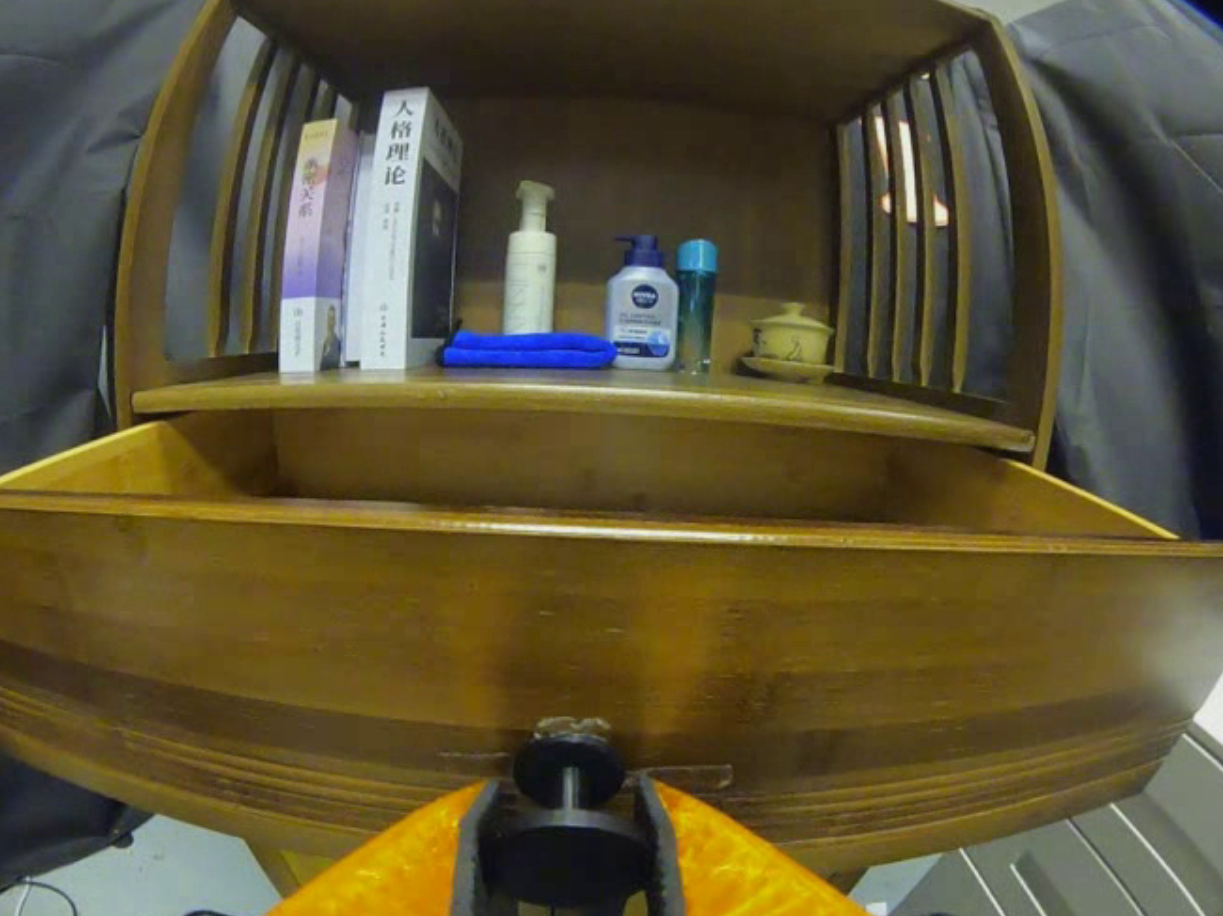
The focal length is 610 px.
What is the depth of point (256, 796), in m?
0.15
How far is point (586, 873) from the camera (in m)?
0.10
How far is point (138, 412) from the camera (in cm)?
28.6
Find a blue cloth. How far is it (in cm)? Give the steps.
Position in the image: (482, 348)
Endpoints: (446, 347), (614, 350)
Size in the image = √((614 - 446)² + (350 - 347)²) = 168 px
Physical size ≈ 13.4 cm
Depth = focal length · physical size / size in the image = 610 · 13.4 / 168 = 48.7 cm
